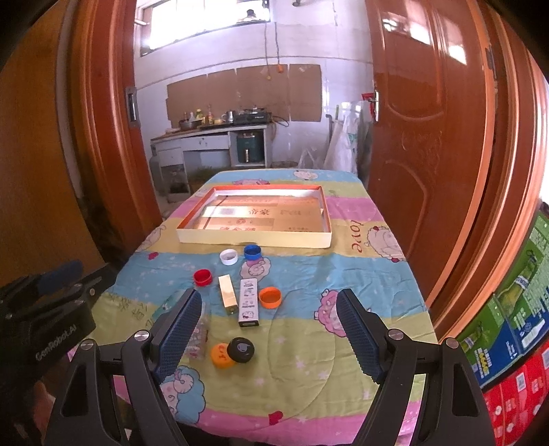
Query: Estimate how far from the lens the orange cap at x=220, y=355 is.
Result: 20.5 centimetres.
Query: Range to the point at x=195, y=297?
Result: 10.6 centimetres.
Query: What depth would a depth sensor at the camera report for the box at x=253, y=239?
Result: 38.1 centimetres.
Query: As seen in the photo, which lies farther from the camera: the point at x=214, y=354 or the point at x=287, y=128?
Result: The point at x=287, y=128.
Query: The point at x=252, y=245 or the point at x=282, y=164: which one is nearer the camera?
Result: The point at x=252, y=245.
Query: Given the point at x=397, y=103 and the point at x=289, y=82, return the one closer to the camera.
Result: The point at x=397, y=103.
